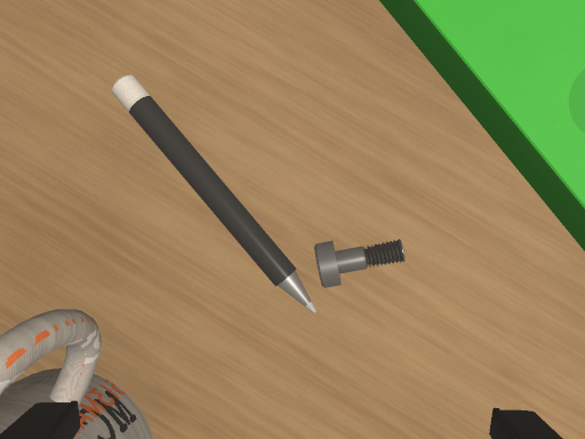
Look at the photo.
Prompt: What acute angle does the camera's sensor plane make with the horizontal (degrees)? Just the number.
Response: 5

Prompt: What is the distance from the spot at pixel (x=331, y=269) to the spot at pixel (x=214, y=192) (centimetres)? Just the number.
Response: 5

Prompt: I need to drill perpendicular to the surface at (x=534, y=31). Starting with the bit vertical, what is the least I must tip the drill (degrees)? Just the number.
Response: 0

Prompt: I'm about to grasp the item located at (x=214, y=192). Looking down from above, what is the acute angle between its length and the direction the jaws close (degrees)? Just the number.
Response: 48

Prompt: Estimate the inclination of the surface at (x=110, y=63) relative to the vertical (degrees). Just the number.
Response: 90

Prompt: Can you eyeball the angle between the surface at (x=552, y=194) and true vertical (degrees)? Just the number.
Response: 0

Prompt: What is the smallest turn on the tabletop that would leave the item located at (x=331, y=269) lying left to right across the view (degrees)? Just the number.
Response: 11

